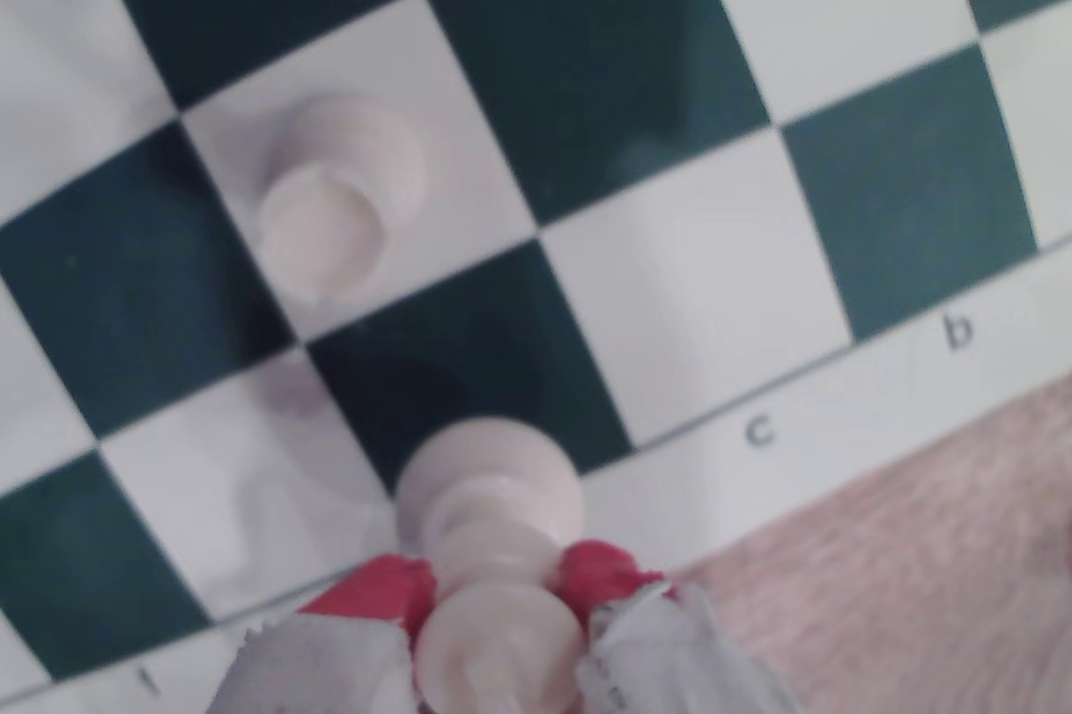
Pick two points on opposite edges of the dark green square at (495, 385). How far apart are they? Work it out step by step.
Real size ≈ 3.5 cm
Edges: (364, 447), (586, 343)
Size in pixels = √((586 − 364)² + (447 − 343)²) = 245 px
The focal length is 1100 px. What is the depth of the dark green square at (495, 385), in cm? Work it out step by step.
Depth = focal length × real size ÷ size in pixels = 1100 × 3.5 ÷ 245 = 15.7 cm
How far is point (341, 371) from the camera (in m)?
0.152
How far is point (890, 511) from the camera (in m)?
0.165
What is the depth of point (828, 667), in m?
0.176
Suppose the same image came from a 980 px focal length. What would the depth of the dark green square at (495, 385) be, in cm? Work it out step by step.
Depth = focal length × real size ÷ size in pixels = 980 × 3.5 ÷ 245 = 14.0 cm
